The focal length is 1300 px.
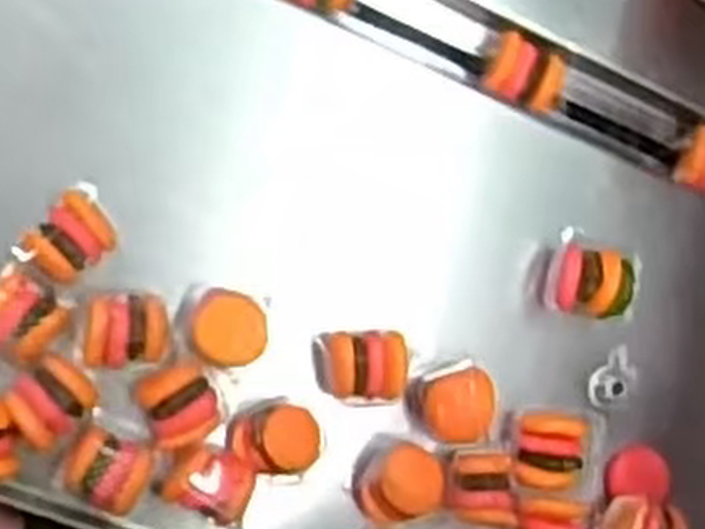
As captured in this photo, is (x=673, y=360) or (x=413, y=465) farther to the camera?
(x=673, y=360)

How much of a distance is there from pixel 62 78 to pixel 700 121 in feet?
2.471

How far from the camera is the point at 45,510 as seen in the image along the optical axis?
0.519 metres

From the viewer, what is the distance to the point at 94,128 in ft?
3.901

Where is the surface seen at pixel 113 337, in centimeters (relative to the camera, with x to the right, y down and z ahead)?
(-9.3, 2.9, 50.5)

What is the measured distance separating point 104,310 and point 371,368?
0.110 m

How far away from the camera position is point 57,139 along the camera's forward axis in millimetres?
1212

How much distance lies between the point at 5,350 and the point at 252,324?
0.311ft

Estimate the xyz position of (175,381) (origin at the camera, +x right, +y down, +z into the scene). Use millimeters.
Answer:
(-71, 47, 518)

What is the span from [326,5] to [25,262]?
0.169 m

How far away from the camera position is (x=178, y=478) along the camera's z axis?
0.512 meters

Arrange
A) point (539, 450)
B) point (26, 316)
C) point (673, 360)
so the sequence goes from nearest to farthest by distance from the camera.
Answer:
point (26, 316), point (539, 450), point (673, 360)

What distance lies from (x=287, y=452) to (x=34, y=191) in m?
0.777

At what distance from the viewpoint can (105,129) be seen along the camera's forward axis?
1181mm

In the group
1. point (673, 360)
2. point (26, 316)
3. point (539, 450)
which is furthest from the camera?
point (673, 360)

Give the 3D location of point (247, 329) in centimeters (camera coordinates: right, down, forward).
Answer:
(-4.1, 2.6, 50.9)

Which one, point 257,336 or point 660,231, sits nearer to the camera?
point 257,336

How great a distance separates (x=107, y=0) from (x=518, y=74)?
2.245ft

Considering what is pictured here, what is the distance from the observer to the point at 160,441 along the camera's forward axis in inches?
20.19

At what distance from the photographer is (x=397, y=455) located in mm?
529

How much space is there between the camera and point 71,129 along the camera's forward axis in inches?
47.42

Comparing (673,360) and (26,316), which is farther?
(673,360)

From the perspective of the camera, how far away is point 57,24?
1206 mm
